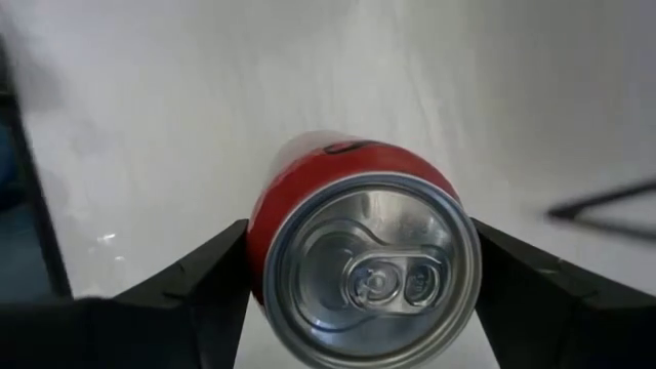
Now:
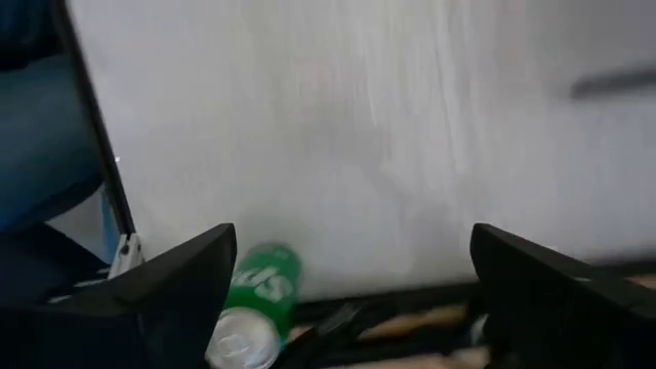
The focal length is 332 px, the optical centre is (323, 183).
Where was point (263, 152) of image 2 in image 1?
hidden
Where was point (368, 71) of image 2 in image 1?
hidden
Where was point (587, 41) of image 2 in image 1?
[549, 157]
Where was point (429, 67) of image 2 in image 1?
hidden
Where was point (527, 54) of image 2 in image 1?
[491, 175]
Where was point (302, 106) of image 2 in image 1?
hidden
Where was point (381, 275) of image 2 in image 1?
out of view
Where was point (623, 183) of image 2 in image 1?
hidden
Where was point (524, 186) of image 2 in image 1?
hidden
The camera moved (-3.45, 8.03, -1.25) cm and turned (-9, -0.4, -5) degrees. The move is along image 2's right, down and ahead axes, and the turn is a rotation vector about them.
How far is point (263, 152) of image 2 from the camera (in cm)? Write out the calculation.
In image 1: hidden, so can't triangulate
Estimated depth ≈ 33.9 cm
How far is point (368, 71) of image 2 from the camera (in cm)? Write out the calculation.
In image 1: hidden, so can't triangulate
Estimated depth ≈ 31.8 cm
